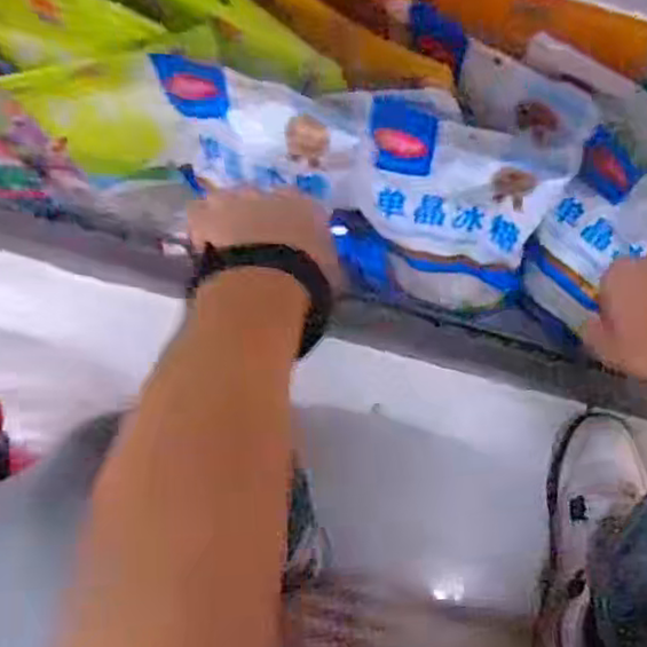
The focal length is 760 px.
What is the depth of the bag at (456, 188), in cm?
53.3
